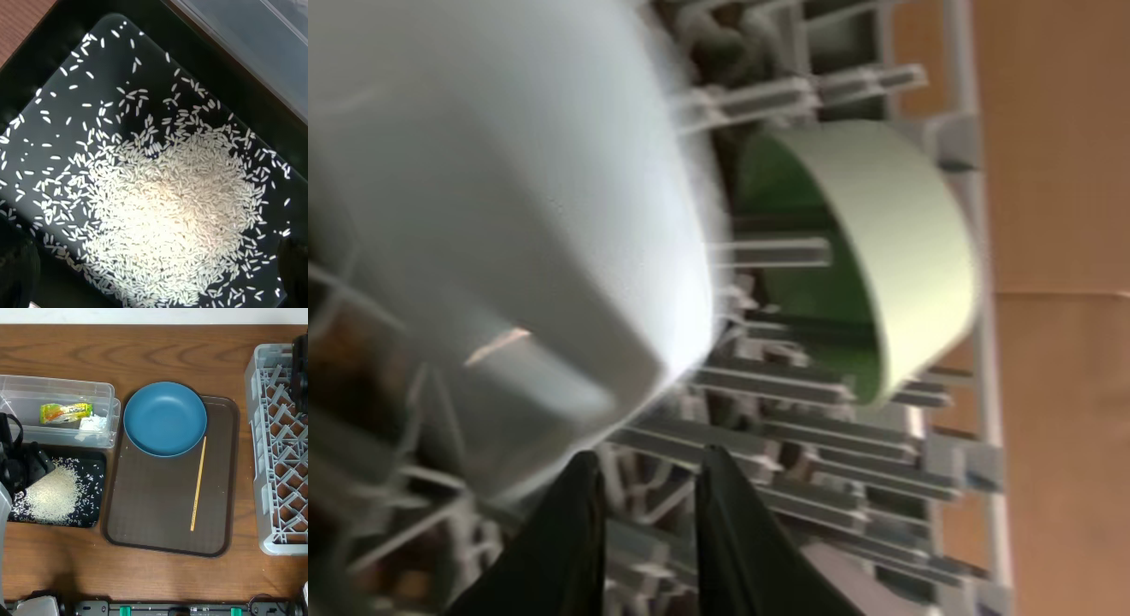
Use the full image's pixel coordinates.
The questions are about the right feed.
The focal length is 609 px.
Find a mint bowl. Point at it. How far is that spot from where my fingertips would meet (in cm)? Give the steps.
Where the fingertips would meet: pixel (637, 500), depth ≈ 9.5 cm
Mint bowl: pixel (889, 241), depth ≈ 20.3 cm
Ahead = object depth − fingertip depth = 20.3 − 9.5 = 10.8 cm
Right of the fingertips ≈ 8.4 cm
Down from the fingertips ≈ -4.7 cm
Total distance = √(ahead² + right² + down²) = √(10.8² + 8.4² + (-4.7)²) = 14.5 cm
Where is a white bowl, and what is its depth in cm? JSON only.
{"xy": [476, 187], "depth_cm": 14.7}
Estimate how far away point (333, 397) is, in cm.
17.2
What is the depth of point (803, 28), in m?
0.346
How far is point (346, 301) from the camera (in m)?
0.174
